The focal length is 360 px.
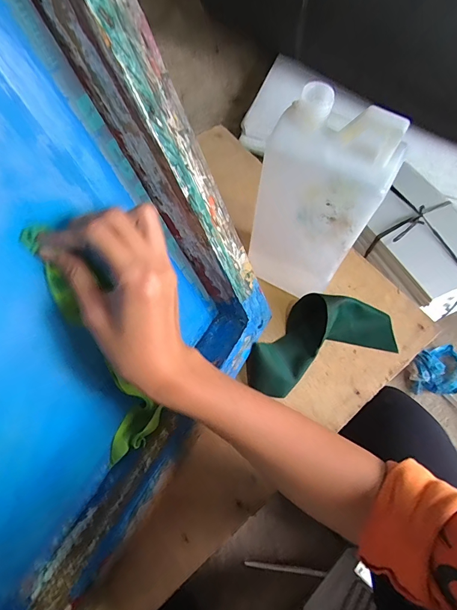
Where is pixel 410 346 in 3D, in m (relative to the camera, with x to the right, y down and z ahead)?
(0.207, 0.047, 0.407)

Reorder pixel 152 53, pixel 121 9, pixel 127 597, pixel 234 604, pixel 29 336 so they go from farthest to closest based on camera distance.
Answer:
pixel 234 604
pixel 127 597
pixel 29 336
pixel 152 53
pixel 121 9

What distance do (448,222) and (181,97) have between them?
90.4 centimetres

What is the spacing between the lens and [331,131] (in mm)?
265

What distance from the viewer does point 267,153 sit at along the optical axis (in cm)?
27.8

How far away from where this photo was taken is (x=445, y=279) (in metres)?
0.653

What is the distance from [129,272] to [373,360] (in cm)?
30.3

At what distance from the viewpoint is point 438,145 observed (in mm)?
1010

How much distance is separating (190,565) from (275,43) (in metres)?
1.321

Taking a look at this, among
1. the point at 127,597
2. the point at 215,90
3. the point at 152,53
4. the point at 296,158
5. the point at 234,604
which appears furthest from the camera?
the point at 215,90

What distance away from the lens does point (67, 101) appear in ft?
0.693

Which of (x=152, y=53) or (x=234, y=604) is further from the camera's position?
(x=234, y=604)

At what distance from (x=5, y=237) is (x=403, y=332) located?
0.398 meters

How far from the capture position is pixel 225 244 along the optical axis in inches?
11.71

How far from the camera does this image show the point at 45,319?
9.29 inches

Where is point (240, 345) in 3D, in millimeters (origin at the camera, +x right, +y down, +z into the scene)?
(12, 39, 352)

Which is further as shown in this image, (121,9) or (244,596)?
(244,596)

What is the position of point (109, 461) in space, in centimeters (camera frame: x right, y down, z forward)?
(-10.2, 13.3, 30.4)

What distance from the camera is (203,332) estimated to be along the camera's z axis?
36.6 centimetres

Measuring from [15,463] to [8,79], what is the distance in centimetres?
23.4

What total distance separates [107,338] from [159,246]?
2.65 inches

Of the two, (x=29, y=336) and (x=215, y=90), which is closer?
(x=29, y=336)

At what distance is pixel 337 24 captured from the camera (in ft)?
4.577
